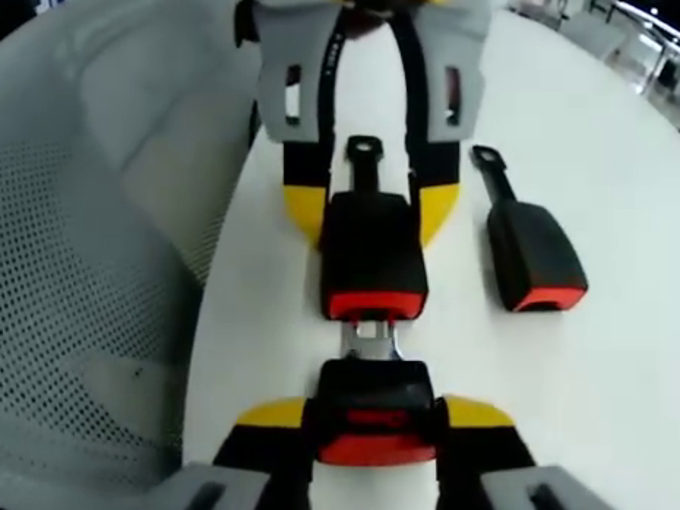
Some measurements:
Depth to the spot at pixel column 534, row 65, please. Around 0.462 meters.
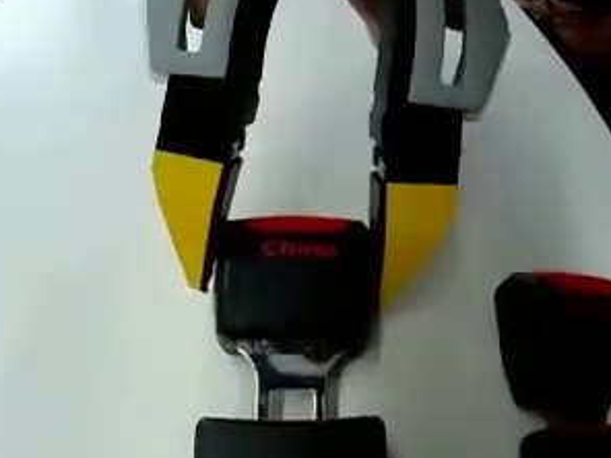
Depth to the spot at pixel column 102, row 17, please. Around 0.309 meters.
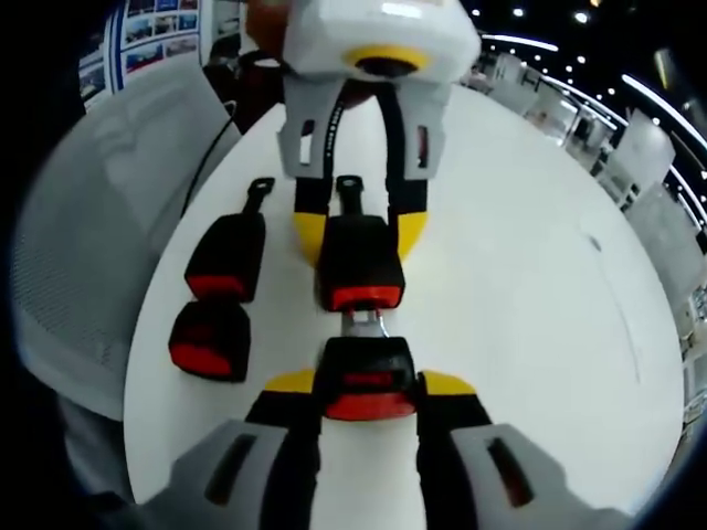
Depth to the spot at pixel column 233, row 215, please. Around 0.170 meters.
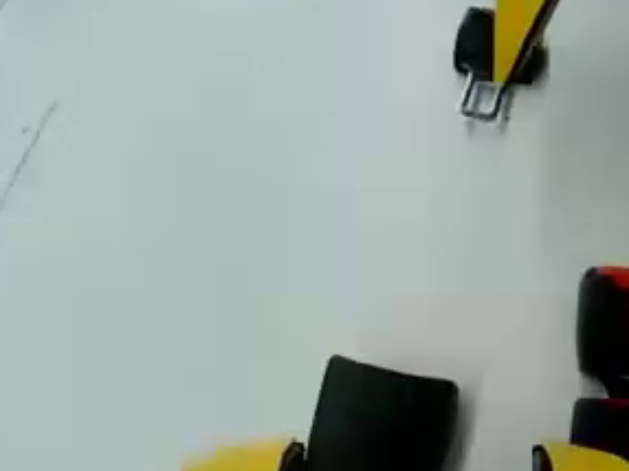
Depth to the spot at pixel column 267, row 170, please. Around 0.267 meters.
